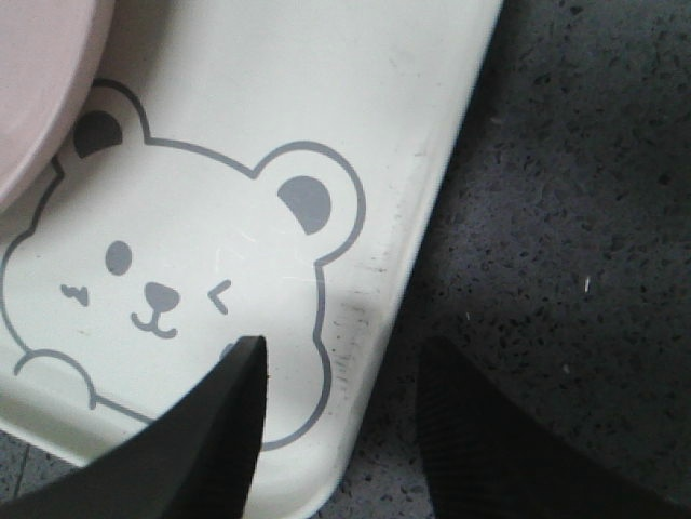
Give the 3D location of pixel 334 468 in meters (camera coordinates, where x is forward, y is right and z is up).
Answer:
(0.145, -0.003, -0.062)

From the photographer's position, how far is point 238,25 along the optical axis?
0.153 m

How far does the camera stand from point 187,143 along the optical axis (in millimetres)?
158

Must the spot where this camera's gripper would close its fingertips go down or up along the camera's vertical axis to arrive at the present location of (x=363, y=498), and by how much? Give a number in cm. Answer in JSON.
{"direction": "down", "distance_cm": 4.3}

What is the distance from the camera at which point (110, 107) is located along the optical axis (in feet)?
0.532

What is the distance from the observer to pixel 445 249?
0.473 feet

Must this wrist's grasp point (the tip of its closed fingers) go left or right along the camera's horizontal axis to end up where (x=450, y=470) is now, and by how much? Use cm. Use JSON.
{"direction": "right", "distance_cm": 1.8}

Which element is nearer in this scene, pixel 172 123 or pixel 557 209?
pixel 557 209

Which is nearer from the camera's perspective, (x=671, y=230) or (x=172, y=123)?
(x=671, y=230)

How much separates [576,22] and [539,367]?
0.088 meters

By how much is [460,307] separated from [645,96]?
69 mm

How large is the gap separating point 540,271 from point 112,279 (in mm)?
125

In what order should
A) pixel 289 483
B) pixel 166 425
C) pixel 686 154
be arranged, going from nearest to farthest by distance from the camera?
pixel 166 425, pixel 686 154, pixel 289 483

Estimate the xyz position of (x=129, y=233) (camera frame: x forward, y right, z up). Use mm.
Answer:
(163, -66, 3)

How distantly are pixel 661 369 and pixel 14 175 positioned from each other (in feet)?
0.569

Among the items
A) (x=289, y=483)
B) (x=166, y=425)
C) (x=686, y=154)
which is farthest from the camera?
(x=289, y=483)

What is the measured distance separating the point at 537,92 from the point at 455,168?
28mm

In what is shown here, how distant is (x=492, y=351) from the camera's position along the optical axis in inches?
5.60

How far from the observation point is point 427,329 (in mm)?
146

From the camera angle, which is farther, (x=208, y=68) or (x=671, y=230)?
(x=208, y=68)

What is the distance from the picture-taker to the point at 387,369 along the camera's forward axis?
0.489ft

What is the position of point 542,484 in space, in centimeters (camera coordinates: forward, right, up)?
(6.5, 2.4, -3.0)

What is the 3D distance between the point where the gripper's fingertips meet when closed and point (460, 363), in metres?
0.030

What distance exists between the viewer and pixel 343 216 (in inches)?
5.79

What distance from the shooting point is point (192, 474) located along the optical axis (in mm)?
66

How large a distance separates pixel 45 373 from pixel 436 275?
0.420 ft

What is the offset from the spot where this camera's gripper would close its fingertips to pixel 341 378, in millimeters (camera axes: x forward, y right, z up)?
(28, -1, -8)
